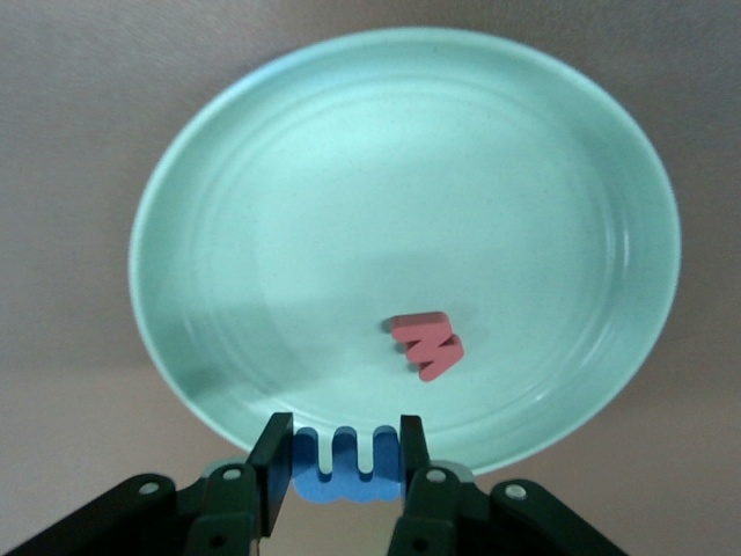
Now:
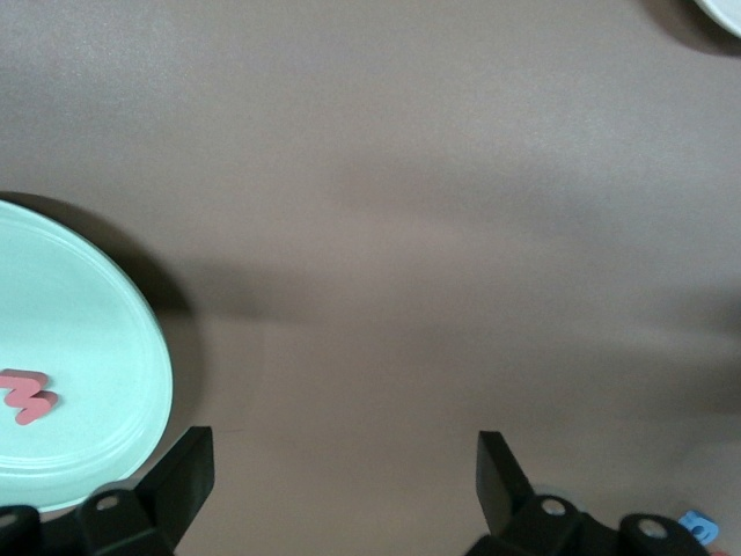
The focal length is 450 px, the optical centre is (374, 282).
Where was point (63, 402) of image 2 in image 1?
[470, 344]
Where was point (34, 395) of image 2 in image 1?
[443, 343]
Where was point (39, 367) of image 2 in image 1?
[436, 305]
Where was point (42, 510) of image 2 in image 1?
[474, 472]
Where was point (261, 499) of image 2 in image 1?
[705, 414]
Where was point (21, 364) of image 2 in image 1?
[413, 306]
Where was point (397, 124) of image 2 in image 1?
out of view
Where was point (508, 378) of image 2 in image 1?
out of view
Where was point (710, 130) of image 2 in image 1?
out of view
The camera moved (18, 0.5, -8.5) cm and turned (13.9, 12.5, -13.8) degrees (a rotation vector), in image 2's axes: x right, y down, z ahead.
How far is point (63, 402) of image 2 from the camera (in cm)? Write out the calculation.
Same point in image 1: (470, 344)
Lens distortion: small
With the camera's turn undone = (470, 344) rotated by (-13.9, -12.5, 13.8) degrees = (342, 469)
Shift in x = 342 − 63 = 279 px
Pixels from centre = 342 − 374 = -32 px
Depth = (focal length × move right − pixels from centre × move ahead) ÷ shift = (450 × 18 − (-32) × (-8.5)) ÷ 279 = (8100 − 272) ÷ 279 = 7828 ÷ 279 = 28.1 cm
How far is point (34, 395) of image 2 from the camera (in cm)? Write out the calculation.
Same point in image 1: (443, 343)
Lens distortion: small
With the camera's turn undone = (443, 343) rotated by (-13.9, -12.5, 13.8) degrees = (315, 463)
Shift in x = 315 − 34 = 281 px
Pixels from centre = 315 − 374 = -59 px
Depth = (focal length × move right − pixels from centre × move ahead) ÷ shift = (450 × 18 − (-59) × (-8.5)) ÷ 281 = (8100 − 501.5) ÷ 281 = 7598.5 ÷ 281 = 27.0 cm
